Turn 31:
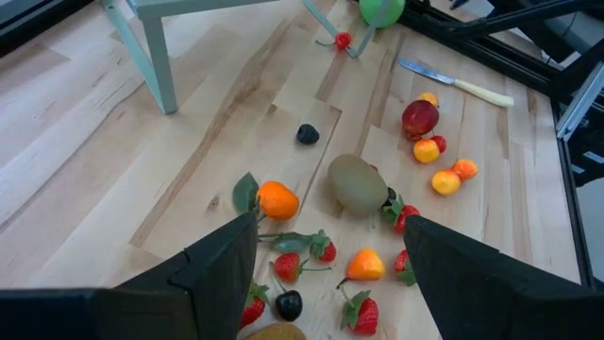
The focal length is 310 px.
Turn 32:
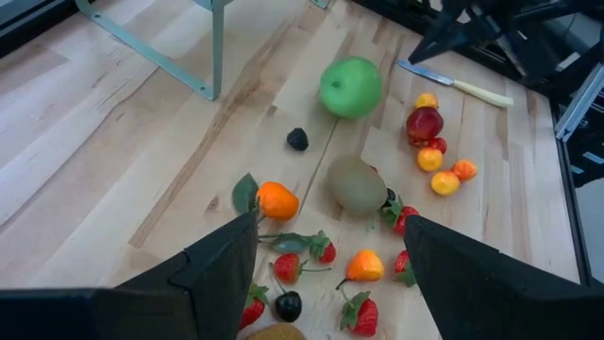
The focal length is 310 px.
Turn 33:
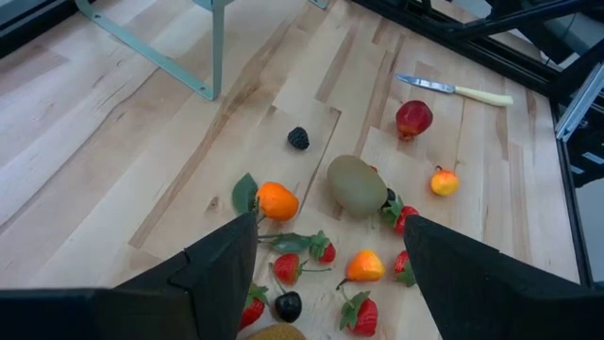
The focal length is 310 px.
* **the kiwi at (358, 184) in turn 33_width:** 0.071 m.
